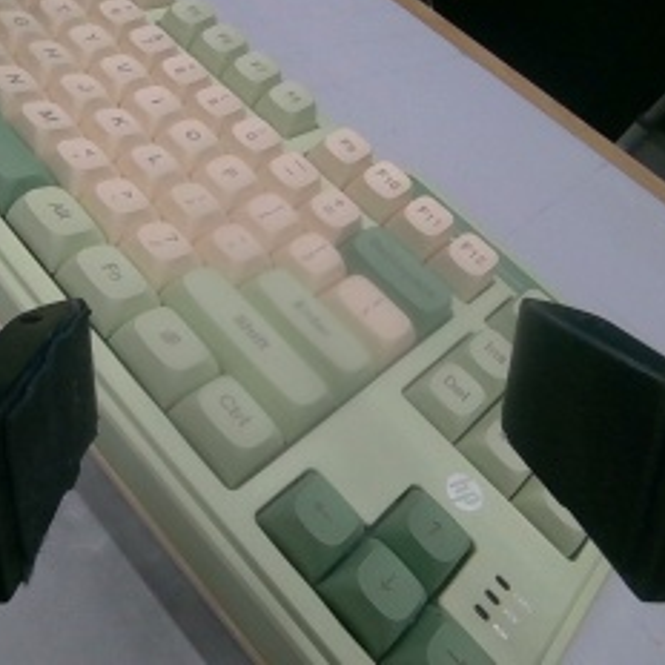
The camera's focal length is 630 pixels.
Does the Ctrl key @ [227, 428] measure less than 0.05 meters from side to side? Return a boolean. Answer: True
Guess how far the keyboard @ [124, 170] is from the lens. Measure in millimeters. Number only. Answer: 185
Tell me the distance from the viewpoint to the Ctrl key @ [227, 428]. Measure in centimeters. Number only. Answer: 13.8
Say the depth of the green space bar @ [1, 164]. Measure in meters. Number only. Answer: 0.166
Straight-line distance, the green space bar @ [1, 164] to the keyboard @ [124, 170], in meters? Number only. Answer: 0.035
